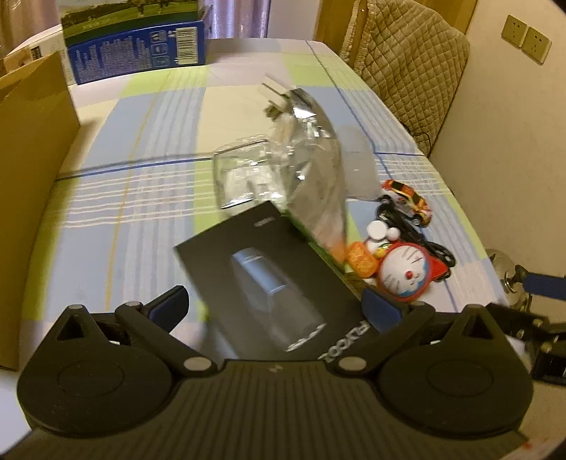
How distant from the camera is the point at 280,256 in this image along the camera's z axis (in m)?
0.165

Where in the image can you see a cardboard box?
[30,169]

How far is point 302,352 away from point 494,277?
0.256m

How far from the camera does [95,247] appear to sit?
197mm

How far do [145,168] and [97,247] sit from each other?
0.104 m

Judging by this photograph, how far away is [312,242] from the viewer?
0.179 metres

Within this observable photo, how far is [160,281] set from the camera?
0.192 metres

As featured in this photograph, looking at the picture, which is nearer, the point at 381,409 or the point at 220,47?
the point at 381,409

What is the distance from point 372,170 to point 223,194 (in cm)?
17.8

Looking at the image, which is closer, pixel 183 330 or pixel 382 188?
pixel 183 330

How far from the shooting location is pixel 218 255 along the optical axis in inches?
6.37

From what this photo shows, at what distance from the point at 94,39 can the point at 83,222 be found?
381 mm

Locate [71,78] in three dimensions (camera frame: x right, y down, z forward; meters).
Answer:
(-0.433, -0.310, 0.342)

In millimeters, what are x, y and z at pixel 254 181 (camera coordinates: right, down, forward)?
(-26, -44, 233)

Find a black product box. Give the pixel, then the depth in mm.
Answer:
[268,280], 156 mm

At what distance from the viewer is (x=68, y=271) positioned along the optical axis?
17.8 centimetres

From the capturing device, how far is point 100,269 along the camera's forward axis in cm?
18.7

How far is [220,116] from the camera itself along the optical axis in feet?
1.049
